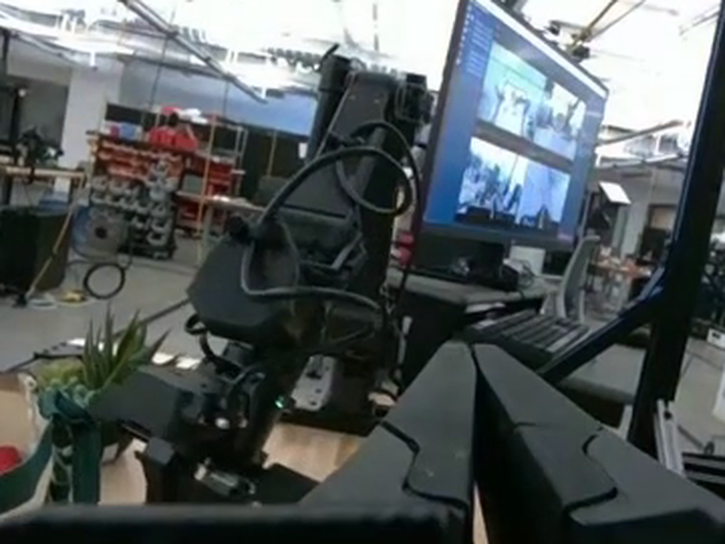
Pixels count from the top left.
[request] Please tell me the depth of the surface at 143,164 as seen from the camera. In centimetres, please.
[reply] 436.6 cm.
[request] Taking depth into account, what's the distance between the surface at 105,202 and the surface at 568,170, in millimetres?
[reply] 3639 mm.
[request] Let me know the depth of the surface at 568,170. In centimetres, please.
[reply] 136.2 cm.
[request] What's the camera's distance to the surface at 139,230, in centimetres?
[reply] 439.5 cm.
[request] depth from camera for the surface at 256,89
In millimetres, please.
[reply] 4635 mm.
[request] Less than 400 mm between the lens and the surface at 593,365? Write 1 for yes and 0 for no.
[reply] 0
